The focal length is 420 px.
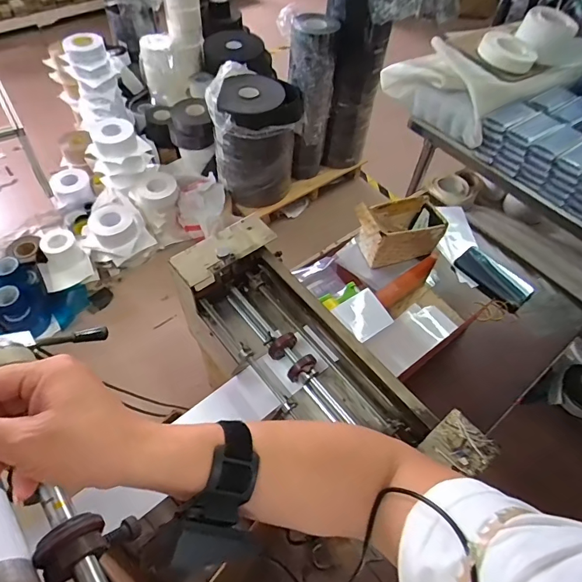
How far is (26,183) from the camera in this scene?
199.4 cm

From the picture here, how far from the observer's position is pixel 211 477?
11.43 inches

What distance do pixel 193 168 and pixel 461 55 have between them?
44.97 inches

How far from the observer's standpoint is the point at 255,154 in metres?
1.651

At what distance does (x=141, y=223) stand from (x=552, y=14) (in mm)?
1553

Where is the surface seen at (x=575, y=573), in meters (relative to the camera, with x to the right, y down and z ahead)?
(0.148, 0.147, 0.216)

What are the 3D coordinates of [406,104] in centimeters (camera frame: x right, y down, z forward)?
(32.3, -52.5, 116.7)

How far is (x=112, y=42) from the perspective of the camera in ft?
7.392

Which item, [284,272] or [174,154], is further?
[174,154]

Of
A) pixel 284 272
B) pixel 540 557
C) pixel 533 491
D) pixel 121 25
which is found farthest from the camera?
pixel 121 25

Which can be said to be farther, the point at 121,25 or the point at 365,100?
the point at 121,25

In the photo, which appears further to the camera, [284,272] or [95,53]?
[95,53]

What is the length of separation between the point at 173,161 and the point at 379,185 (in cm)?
103.5

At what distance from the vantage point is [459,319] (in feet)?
2.772

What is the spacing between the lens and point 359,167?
2.165m

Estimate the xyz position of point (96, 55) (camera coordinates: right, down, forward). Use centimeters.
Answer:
(-79.0, -95.8, 168.9)

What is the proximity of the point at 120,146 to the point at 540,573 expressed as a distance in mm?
1843

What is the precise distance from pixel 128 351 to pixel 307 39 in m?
1.364

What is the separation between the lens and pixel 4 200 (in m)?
1.945

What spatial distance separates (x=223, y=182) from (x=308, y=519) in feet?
5.328

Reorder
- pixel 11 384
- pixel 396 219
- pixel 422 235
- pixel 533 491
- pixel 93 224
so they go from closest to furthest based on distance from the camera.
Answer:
pixel 11 384 < pixel 422 235 < pixel 396 219 < pixel 533 491 < pixel 93 224

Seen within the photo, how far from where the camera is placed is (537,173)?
0.955m

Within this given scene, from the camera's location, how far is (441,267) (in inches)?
35.45
